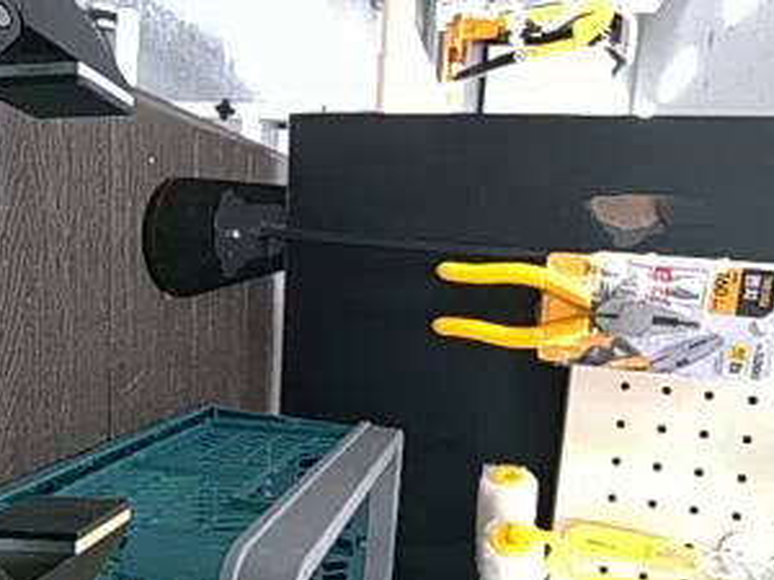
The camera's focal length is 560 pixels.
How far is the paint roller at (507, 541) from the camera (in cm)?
36.5
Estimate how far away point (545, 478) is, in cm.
48.6
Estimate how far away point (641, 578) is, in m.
0.425
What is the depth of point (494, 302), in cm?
49.1
